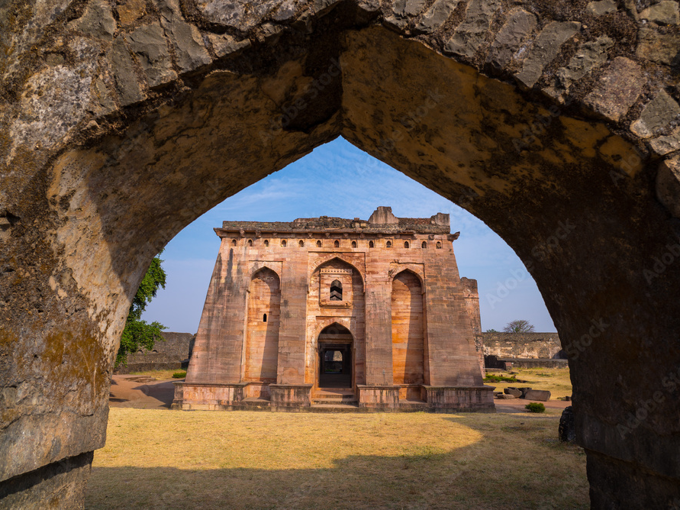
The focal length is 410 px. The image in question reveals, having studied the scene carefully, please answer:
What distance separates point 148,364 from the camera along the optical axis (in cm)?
3282

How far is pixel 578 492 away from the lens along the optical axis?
18.2 feet

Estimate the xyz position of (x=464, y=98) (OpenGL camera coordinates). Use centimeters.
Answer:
(71, 90, -231)

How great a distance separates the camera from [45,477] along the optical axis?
237cm

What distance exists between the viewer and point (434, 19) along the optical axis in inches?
81.8

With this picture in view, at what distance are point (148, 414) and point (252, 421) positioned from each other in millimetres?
3720

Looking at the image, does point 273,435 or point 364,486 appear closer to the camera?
point 364,486

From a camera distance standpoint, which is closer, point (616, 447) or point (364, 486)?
point (616, 447)

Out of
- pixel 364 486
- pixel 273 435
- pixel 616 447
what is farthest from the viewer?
pixel 273 435

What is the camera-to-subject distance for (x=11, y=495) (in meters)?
2.11

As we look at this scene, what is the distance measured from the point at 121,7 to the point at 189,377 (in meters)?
16.7

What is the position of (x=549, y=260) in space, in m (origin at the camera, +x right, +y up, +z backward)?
(1.52, -0.04, -2.90)

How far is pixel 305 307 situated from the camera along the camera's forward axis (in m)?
18.1

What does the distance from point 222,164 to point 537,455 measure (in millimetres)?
8211

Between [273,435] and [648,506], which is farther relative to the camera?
[273,435]

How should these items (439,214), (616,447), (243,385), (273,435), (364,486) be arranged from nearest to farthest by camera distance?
(616,447) < (364,486) < (273,435) < (243,385) < (439,214)

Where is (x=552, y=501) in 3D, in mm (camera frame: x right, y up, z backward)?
(2737, -3172, -5165)

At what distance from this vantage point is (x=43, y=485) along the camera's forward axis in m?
2.36

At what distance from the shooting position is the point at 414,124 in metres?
2.73

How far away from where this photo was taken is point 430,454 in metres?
8.24

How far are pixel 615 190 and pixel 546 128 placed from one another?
1.58 ft

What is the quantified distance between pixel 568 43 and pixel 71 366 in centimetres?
328

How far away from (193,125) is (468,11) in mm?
1649
